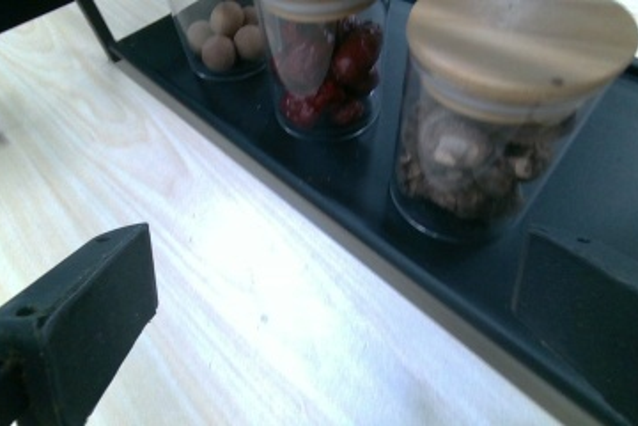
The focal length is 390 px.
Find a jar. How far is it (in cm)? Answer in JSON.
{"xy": [323, 34], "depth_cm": 16.5}
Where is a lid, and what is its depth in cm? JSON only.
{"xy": [516, 57], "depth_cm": 11.1}
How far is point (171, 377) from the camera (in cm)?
15.7
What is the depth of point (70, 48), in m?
0.317
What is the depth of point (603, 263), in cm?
7.1
